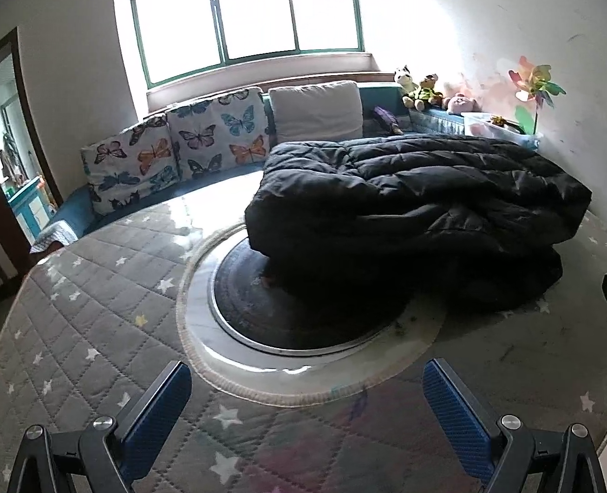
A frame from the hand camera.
Between the spot at (x=464, y=76) and the spot at (x=302, y=229), the one that comes first in depth is the spot at (x=302, y=229).
Of the two, the spot at (x=88, y=270) and the spot at (x=322, y=51), the one nearest the camera is the spot at (x=88, y=270).
Between the spot at (x=99, y=255) and the spot at (x=198, y=442), the nearer to the camera turns out to be the spot at (x=198, y=442).
The spot at (x=464, y=76) and the spot at (x=322, y=51) are 1.512m apart.
From the lens, the spot at (x=255, y=35) is about 2.166m away.
The spot at (x=99, y=255) and the spot at (x=198, y=442) are 0.454m apart.
The Euclidean distance from the spot at (x=255, y=35) to the spot at (x=88, y=270) measures 2.717m.
